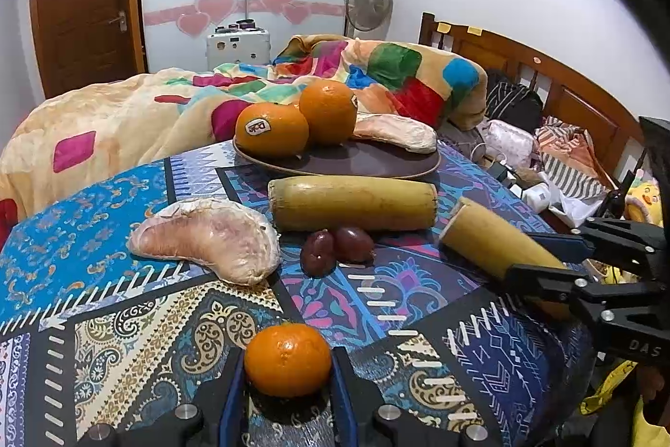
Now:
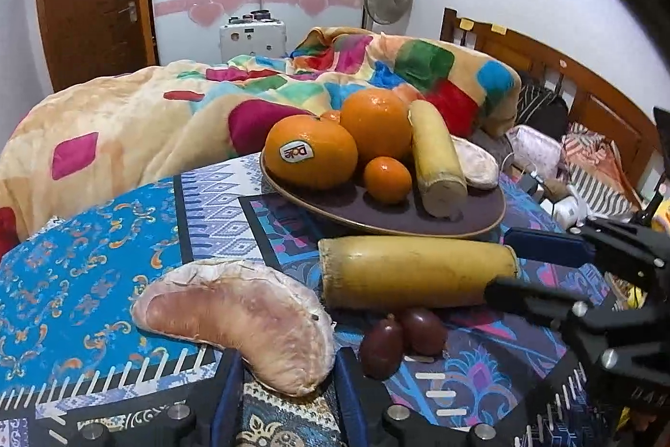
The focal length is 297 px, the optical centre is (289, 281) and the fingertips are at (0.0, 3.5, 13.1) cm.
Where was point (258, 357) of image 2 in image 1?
[220, 259]
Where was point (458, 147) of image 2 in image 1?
[401, 123]
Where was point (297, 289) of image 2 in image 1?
[252, 212]
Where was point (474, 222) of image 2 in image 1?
[403, 170]
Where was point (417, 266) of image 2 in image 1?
[343, 191]
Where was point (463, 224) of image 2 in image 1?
[392, 171]
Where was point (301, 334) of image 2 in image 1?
[252, 239]
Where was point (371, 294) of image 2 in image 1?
[308, 213]
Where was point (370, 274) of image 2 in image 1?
[306, 196]
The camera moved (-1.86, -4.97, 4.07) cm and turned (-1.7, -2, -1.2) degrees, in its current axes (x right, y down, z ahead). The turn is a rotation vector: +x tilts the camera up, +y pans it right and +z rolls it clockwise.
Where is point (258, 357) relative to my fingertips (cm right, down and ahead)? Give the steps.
Same point in image 1: (220, 259)
Lens distortion: small
Corrected for the turn = (220, 259) rotated by (1.7, 2, 1.2) degrees = (231, 249)
Parallax in y = 249 - 357 = -108 px
Pixels from centre = 249 - 281 = -32 px
Depth = (focal length * move down - pixels from centre * move ahead) / parallax = (297 * (-4.97) - (-32) * 4.07) / (-108) = (-1476.09 - (-130.24)) / (-108) = -1345.85 / (-108) = 12.5 cm
Right of the camera = (x - centre x) * depth / focal length = (258 - 289) * 12.5 / 297 = -1.3 cm
Down from the camera = (y - centre y) * depth / focal length = (357 - 281) * 12.5 / 297 = 3.2 cm
Offset = (right, down, depth) - fingertips = (-1.3, 3.2, 12.5) - (0.0, 3.5, 13.1) = (-1.3, -0.3, -0.6) cm
Would the fingertips close on that exact spot? yes
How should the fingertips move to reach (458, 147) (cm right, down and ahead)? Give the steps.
Same point in image 1: (401, 123)
Lens distortion: too large to triangulate
Depth by eye ≈ 20.6 cm
Right of the camera ≈ 14.6 cm
Down from the camera ≈ -11.5 cm
Offset = (right, down, depth) - fingertips = (14.6, -11.5, 20.6) - (0.0, 3.5, 13.1) = (14.6, -15.0, 7.5) cm
Would the fingertips close on that exact spot? no
